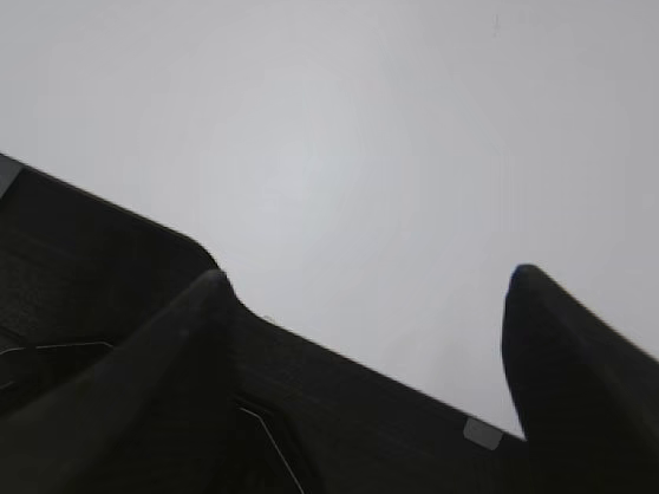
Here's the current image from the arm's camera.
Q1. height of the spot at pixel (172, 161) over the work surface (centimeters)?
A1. 0.0

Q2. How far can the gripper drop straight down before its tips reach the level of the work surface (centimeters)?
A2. 19.6

